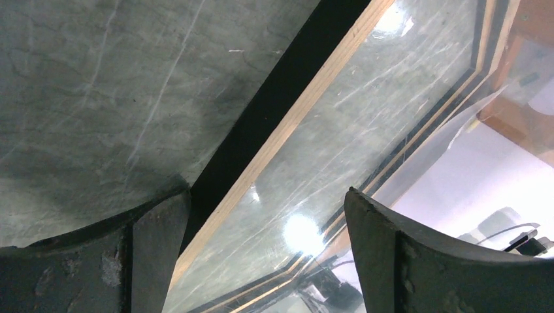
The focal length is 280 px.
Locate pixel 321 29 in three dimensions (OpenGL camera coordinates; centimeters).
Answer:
(2.0, 5.7, -12.3)

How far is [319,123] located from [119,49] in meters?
0.14

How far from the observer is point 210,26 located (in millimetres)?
96

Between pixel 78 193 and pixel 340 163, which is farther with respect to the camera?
pixel 340 163

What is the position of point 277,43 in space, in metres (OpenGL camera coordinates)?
(0.000, 0.050, -0.121)

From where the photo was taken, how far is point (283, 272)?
1.650 feet

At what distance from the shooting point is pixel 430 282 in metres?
0.07

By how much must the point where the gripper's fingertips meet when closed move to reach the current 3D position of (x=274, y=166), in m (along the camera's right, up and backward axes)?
(0.005, 0.012, -0.048)

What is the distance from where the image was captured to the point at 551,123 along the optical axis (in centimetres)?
59.2

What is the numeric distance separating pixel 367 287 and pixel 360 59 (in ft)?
0.42

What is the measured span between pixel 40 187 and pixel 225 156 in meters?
0.07

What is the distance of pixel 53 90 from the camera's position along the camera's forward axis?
0.08 metres

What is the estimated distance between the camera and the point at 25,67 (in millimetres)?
72

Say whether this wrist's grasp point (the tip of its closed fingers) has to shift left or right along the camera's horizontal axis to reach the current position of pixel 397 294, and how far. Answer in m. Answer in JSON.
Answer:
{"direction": "right", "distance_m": 0.042}

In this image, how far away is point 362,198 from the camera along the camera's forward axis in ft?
0.39

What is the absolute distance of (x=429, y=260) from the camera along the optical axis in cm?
6.6

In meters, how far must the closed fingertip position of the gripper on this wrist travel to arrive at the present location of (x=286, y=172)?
0.07

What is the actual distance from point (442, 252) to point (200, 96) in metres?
0.10

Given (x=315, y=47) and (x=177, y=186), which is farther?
(x=177, y=186)

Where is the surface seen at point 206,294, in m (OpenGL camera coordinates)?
(-0.075, -0.147, -0.302)

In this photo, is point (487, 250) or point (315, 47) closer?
point (487, 250)

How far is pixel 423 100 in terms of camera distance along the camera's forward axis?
0.32 m

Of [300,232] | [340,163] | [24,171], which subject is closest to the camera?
[24,171]

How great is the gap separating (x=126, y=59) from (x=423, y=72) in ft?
0.83

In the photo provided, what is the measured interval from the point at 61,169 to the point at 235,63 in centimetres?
7.4

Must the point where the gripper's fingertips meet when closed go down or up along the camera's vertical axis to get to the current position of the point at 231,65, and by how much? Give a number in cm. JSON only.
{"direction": "up", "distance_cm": 5.5}

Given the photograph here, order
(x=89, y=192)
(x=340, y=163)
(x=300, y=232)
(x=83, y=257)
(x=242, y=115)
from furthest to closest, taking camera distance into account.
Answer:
(x=300, y=232)
(x=340, y=163)
(x=242, y=115)
(x=89, y=192)
(x=83, y=257)
